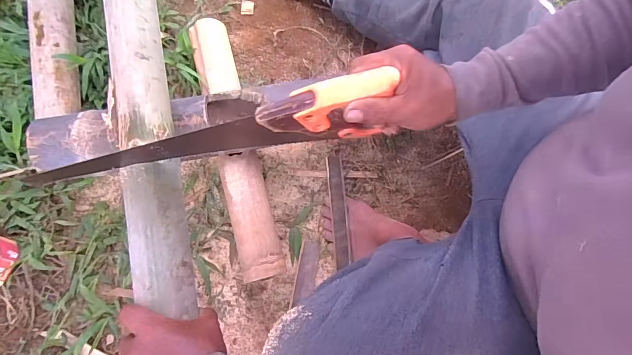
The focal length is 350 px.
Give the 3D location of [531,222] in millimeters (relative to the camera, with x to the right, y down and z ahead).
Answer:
(178, 37, 291)

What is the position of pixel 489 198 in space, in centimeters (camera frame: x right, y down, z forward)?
(20.3, 2.5, 41.2)

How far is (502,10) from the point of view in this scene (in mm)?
499

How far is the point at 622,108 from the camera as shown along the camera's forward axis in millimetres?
227

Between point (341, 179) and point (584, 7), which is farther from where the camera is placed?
point (341, 179)

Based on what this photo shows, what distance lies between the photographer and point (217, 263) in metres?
0.612

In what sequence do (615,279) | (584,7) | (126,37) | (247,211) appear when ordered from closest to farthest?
(615,279)
(584,7)
(126,37)
(247,211)

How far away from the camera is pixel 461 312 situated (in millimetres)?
269

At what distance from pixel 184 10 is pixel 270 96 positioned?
37.1cm

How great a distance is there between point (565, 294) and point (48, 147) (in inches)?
24.10

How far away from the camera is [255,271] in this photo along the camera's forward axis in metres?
0.546

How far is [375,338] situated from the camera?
0.762 ft

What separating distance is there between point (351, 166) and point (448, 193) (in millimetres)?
183

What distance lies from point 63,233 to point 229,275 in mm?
310

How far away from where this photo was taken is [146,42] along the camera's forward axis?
0.473m

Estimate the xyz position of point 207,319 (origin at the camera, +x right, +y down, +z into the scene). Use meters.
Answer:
(-0.123, 0.162, 0.402)

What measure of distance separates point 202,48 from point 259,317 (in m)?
0.487

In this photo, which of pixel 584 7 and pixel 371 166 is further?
pixel 371 166

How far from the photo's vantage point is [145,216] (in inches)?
16.13

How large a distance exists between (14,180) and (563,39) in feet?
2.766

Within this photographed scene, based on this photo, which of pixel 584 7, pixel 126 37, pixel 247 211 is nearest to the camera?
pixel 584 7

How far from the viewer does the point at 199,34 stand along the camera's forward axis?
2.143 feet

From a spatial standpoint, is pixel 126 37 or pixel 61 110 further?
pixel 61 110
